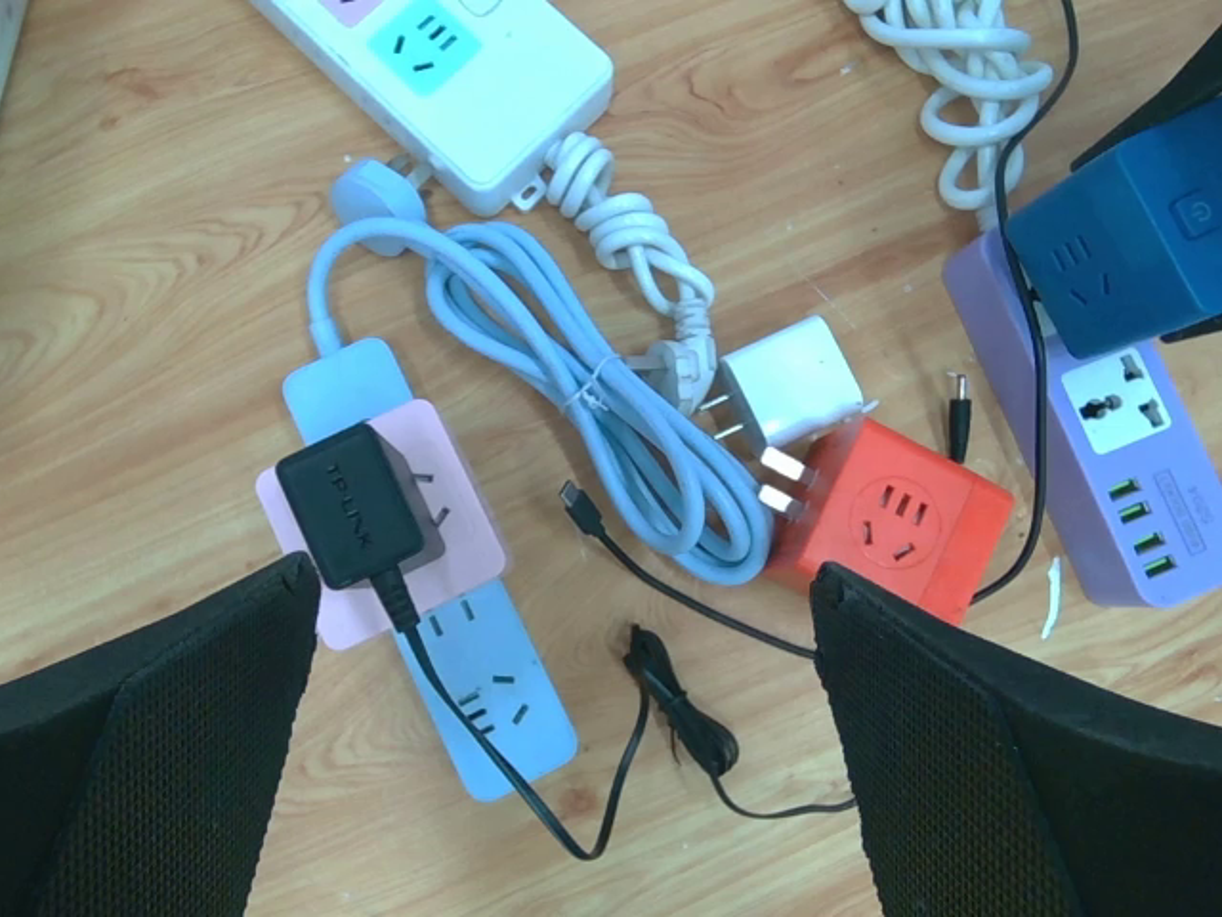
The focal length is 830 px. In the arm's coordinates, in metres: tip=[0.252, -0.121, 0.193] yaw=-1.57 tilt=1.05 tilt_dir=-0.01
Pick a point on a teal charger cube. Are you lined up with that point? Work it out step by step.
Teal charger cube: pixel (1200, 214)
Where the gripper would land, going straight down: (556, 592)
Error right in the image ≈ 0.187 m
Error up in the image ≈ 0.111 m
Image right, in the arm's axes = (cos(yaw), sin(yaw)) = (cos(-1.57), sin(-1.57)) = (0.001, -1.000)
Image up, in the arm's axes = (-sin(yaw), cos(yaw)) = (1.000, 0.001)
Move = error right × image right + error up × image up = 0.187 × (0.001, -1.000) + 0.111 × (1.000, 0.001) = (0.111, -0.187) m
New position = tip + move = (0.252, -0.121) + (0.111, -0.187) = (0.363, -0.308) m
Length of the move = √(0.111² + (-0.187)²) = 0.217 m
Lined up (within 0.02 m)? 0.217 ≥ 0.02, so no
